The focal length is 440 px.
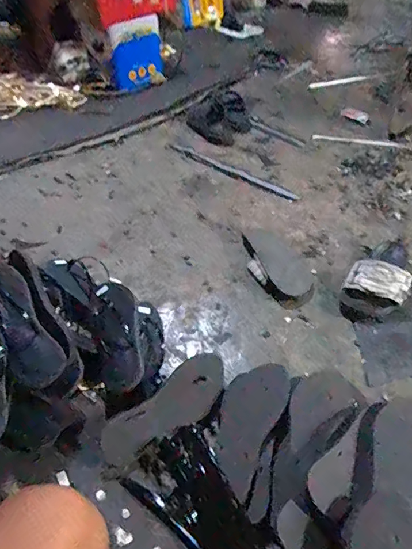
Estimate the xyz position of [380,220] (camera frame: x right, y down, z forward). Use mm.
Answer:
(446, -138, 1126)

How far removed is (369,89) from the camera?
5.392ft

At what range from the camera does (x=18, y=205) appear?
1145 millimetres

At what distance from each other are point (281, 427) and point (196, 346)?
22.3cm

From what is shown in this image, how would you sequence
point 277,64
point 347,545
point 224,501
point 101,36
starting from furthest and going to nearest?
point 277,64 > point 101,36 > point 224,501 > point 347,545

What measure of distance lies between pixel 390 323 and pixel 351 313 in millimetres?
74

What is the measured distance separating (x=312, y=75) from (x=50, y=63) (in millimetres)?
1064

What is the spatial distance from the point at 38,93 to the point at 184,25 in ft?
2.768

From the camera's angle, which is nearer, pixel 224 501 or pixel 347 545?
pixel 347 545

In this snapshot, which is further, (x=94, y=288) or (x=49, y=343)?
(x=94, y=288)

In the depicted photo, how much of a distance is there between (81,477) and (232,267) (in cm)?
51.9

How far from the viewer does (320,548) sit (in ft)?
1.767

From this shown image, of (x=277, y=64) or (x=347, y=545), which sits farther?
(x=277, y=64)

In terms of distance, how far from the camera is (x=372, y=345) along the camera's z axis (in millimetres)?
806

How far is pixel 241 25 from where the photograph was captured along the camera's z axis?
86.44 inches

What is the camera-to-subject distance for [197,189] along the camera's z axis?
4.128 ft

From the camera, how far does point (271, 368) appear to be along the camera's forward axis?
0.741 metres

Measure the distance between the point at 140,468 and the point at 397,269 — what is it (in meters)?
0.617

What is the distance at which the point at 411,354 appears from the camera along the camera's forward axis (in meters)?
0.798

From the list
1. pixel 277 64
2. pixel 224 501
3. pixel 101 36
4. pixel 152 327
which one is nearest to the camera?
pixel 224 501

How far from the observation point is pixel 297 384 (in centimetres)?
70.7

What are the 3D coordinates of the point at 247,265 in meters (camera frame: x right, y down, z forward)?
(0.090, -0.021, 0.959)

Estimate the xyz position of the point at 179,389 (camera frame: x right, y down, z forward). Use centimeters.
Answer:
(-4.1, 17.6, 67.2)
